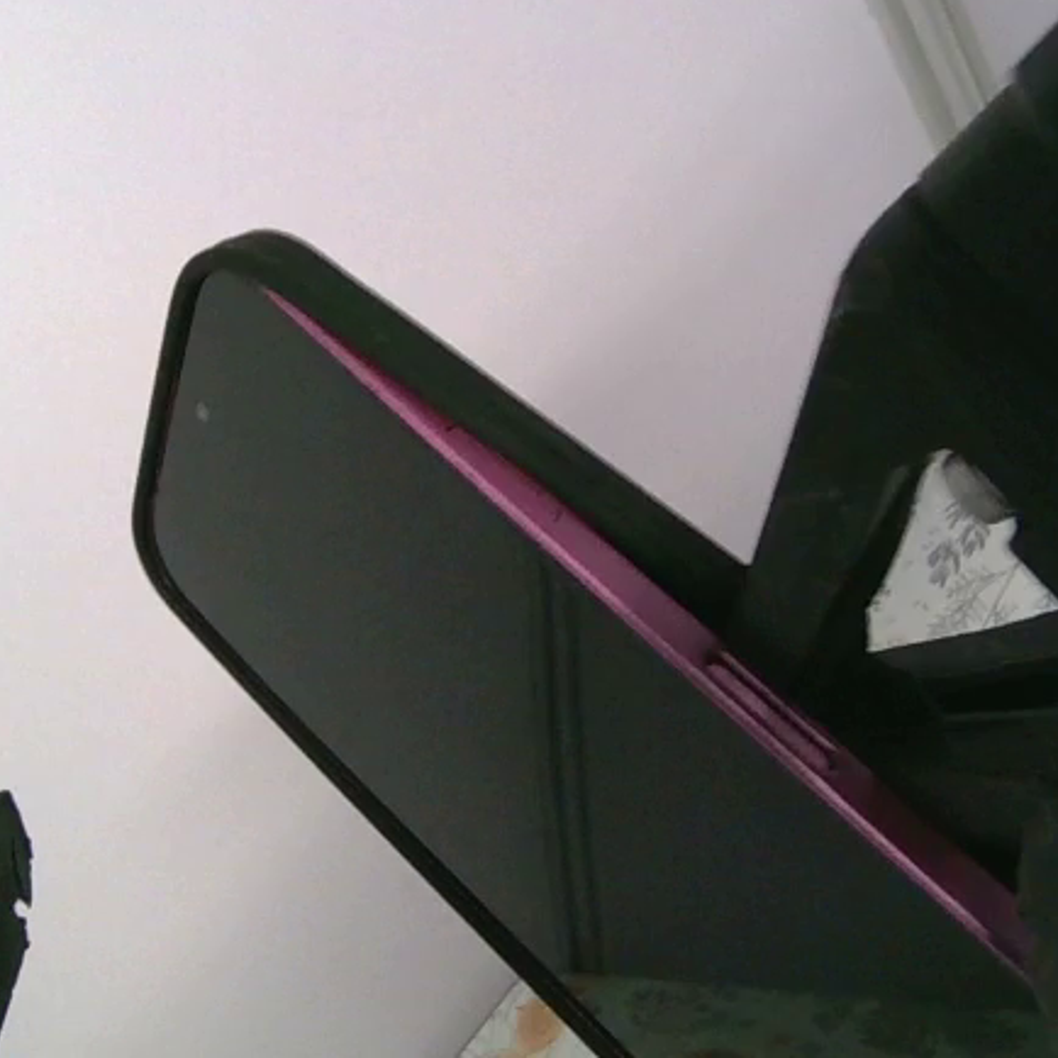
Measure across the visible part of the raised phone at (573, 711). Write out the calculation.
Physical size ≈ 12.2 cm
Endpoints: (176, 296), (846, 998)
Apparent size = √((846 − 176)² + (998 − 296)²) = 970 px
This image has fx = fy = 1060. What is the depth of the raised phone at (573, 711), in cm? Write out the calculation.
Distance = focal length × physical size / apparent size = 1060 × 12.2 / 970 = 13.3 cm
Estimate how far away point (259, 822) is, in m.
0.443
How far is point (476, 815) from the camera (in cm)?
15.3
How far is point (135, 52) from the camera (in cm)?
37.1
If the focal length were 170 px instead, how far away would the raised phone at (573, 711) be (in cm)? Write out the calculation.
Distance = focal length × physical size / apparent size = 170 × 12.2 / 970 = 2.1 cm
